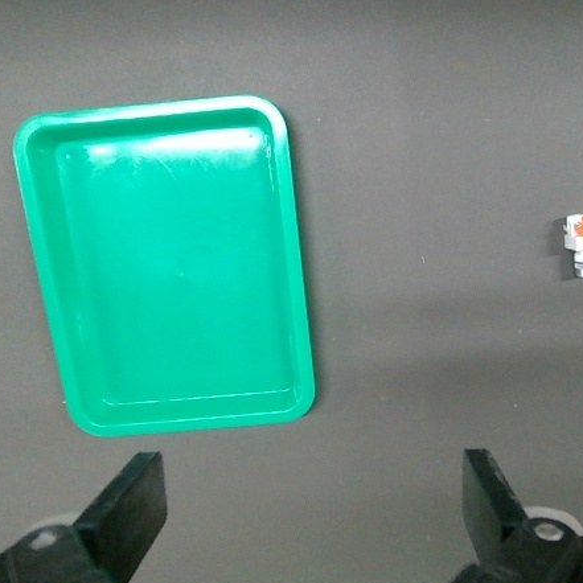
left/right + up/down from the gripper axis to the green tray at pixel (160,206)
Left by 18.2 cm / up by 11.7 cm
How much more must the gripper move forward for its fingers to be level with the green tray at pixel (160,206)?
37.0 cm
